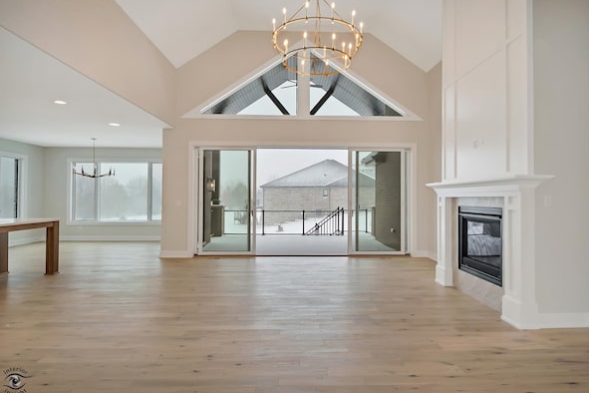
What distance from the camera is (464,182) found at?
4.00 metres

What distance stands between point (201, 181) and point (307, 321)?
4.44 metres

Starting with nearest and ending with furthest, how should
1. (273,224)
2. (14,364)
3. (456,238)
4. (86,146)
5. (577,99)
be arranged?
(14,364) < (577,99) < (456,238) < (86,146) < (273,224)

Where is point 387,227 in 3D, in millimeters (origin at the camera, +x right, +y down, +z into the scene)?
(1826, 616, 7238)

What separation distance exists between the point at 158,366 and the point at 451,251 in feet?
12.3

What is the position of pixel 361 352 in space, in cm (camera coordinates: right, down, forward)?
(49, 115, 273)

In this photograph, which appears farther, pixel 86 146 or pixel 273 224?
pixel 273 224

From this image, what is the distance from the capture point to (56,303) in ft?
13.2

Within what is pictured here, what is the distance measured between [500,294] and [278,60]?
5.44 meters

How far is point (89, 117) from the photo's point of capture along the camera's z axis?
6197 millimetres

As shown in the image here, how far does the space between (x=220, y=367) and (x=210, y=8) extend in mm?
5320

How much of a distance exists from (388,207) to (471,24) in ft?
12.4

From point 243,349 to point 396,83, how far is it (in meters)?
5.88

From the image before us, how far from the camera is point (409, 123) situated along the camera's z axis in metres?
7.10

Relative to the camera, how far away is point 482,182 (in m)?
3.64

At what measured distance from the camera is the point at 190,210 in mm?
7027

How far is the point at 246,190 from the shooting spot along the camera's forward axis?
7186 millimetres

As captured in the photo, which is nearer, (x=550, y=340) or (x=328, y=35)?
(x=550, y=340)

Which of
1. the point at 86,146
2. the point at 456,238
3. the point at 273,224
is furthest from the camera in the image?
the point at 273,224

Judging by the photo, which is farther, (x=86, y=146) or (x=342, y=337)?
(x=86, y=146)

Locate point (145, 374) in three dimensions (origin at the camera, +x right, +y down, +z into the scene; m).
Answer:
(-0.96, 1.14, 2.42)

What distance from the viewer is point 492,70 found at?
3.71 m

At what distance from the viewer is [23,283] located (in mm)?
4952
